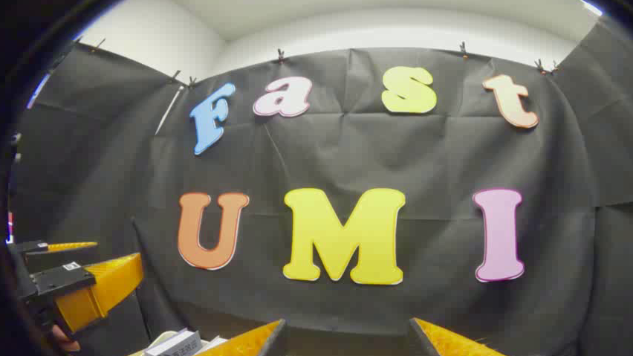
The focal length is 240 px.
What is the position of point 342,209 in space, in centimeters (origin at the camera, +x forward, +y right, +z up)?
(72.0, 7.9, -10.3)

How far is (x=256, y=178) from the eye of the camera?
2.761 feet

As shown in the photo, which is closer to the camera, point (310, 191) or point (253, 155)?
point (310, 191)

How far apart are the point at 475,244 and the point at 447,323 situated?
28.1cm

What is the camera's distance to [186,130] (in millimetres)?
1050

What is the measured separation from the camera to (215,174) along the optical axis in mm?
900

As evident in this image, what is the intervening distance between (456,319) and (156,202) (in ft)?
4.194

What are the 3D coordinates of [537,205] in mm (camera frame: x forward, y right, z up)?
(548, 699, -44)

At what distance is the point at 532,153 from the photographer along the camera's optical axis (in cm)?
60.9

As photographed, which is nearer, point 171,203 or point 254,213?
point 254,213

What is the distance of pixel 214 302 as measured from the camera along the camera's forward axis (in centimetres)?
70.8

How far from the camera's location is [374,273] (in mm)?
623

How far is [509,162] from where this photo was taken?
0.628 m

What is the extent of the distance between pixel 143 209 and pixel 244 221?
2.058 ft

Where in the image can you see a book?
(175, 343)

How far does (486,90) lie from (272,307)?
1177 mm

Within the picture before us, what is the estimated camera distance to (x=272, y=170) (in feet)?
2.730

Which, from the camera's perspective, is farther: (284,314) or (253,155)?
(253,155)
